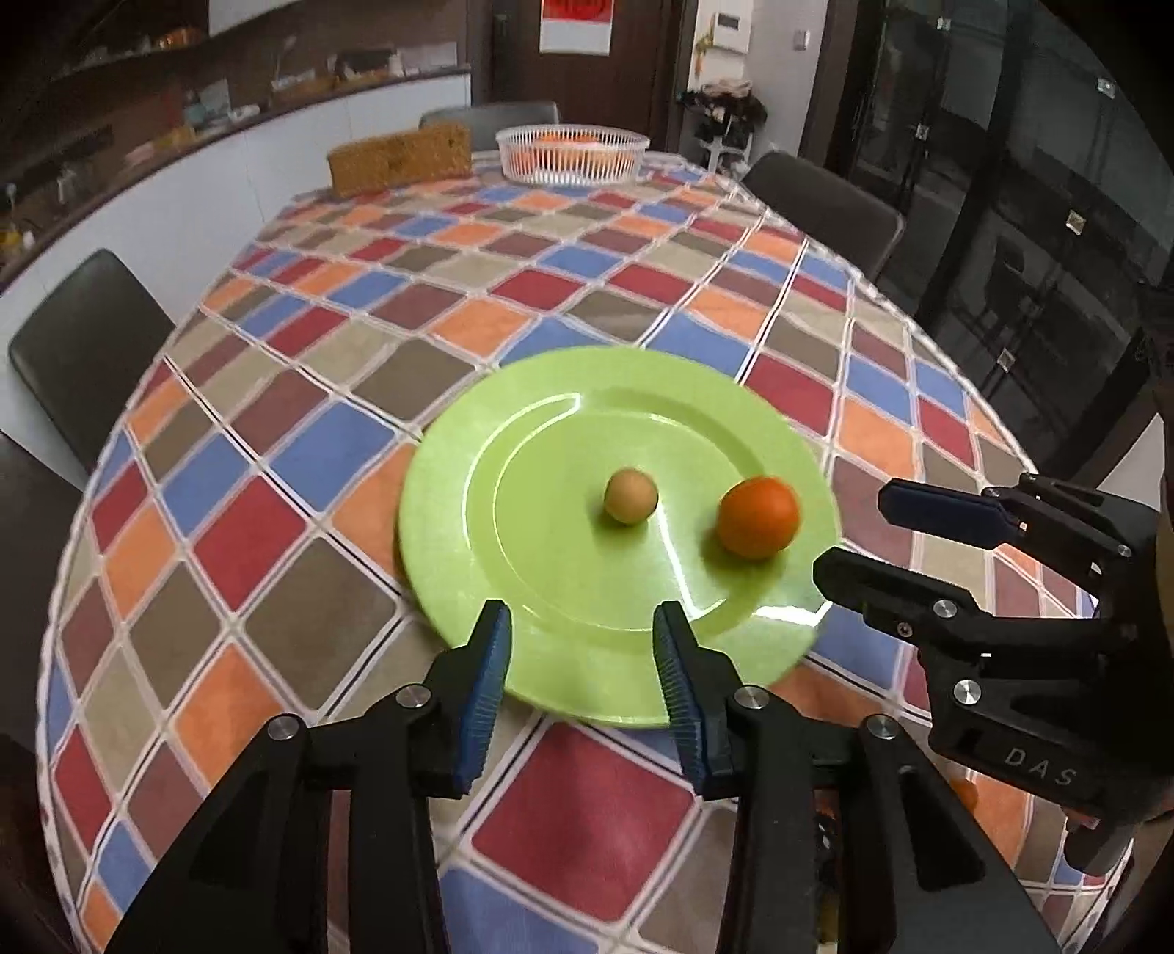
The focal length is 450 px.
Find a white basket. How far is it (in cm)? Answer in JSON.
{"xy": [573, 153], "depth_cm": 54.6}
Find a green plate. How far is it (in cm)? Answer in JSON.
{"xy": [558, 588], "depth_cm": 19.9}
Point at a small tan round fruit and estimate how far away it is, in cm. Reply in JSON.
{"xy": [629, 497], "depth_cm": 20.6}
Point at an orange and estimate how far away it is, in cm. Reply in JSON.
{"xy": [758, 518], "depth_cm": 18.9}
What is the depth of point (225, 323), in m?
0.346
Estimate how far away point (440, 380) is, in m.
0.285
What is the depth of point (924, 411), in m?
0.311
